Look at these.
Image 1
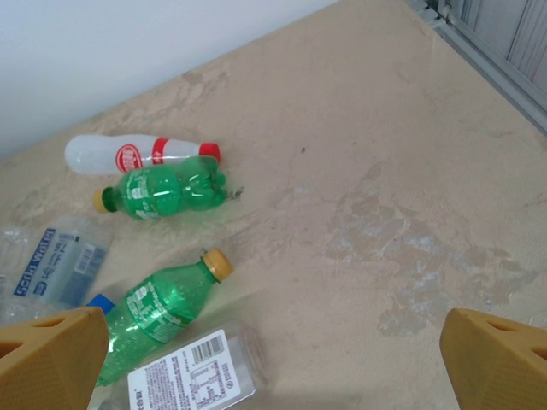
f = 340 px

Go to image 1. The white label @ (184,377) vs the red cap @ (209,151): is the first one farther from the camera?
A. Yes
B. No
B
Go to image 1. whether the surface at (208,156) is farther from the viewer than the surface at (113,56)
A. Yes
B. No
B
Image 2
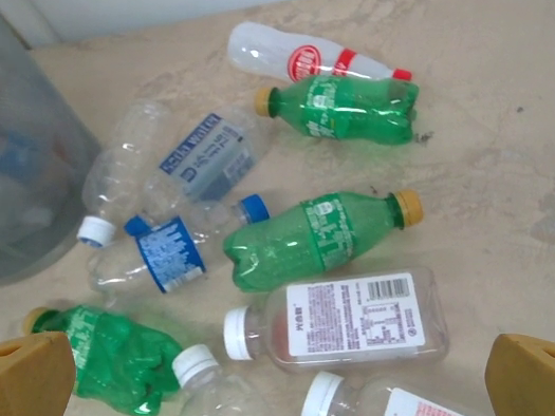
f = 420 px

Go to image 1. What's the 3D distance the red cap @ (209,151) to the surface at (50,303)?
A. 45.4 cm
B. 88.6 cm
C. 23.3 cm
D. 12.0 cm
C
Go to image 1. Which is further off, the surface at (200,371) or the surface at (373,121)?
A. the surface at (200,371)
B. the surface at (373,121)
B
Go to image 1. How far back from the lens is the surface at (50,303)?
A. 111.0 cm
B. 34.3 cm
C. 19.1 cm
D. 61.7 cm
B
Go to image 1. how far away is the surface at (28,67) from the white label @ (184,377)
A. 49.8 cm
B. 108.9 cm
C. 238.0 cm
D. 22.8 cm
A
